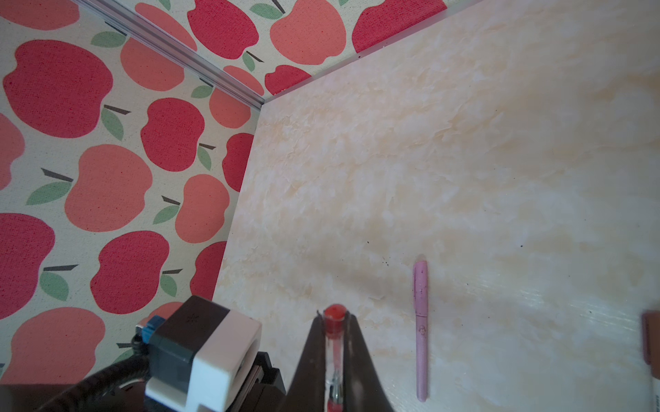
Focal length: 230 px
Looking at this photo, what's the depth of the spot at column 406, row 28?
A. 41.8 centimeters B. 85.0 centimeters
A
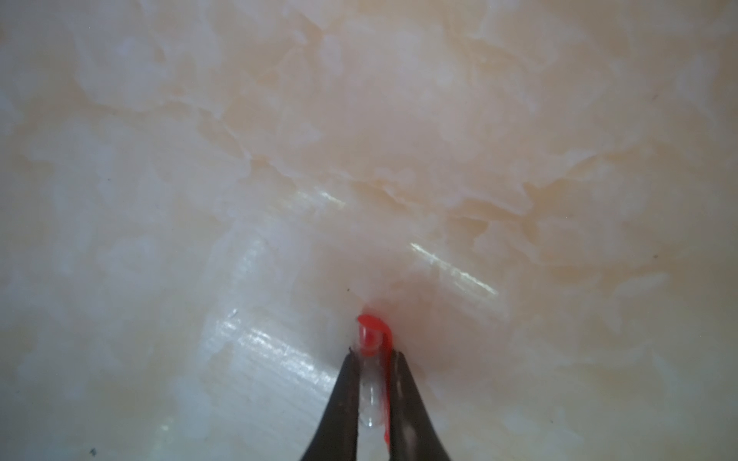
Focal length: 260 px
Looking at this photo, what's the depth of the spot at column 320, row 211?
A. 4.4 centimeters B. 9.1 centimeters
B
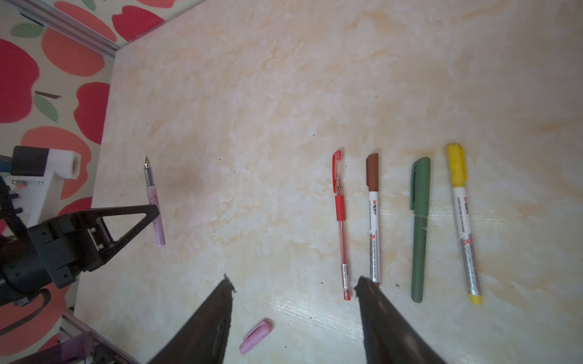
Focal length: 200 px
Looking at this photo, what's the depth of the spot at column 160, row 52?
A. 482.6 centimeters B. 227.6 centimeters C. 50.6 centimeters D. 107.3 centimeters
C
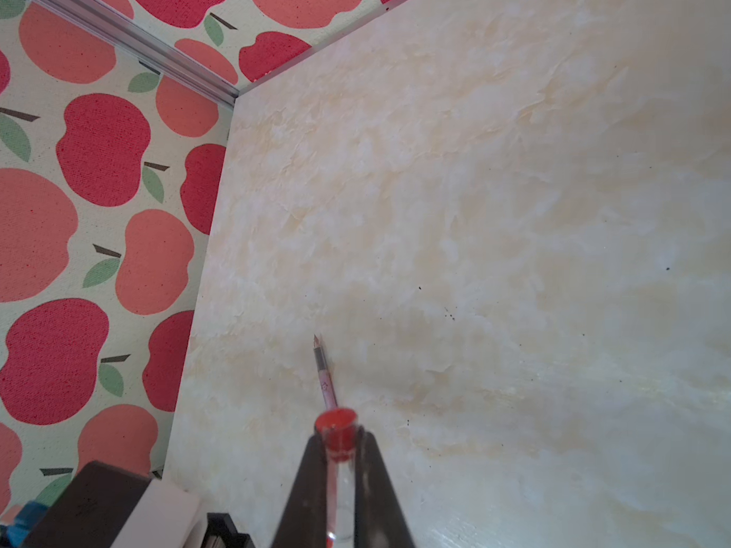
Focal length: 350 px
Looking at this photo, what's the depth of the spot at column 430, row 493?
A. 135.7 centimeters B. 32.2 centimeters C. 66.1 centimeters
B
